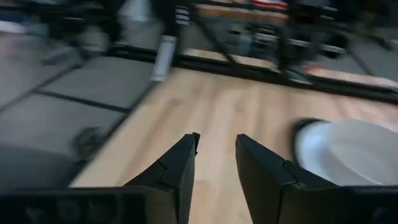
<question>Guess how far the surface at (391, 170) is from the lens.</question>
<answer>Estimated at 36.5cm.</answer>
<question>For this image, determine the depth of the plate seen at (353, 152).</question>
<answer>39.7cm, roughly.</answer>
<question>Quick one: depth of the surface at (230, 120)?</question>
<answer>51.9cm.</answer>
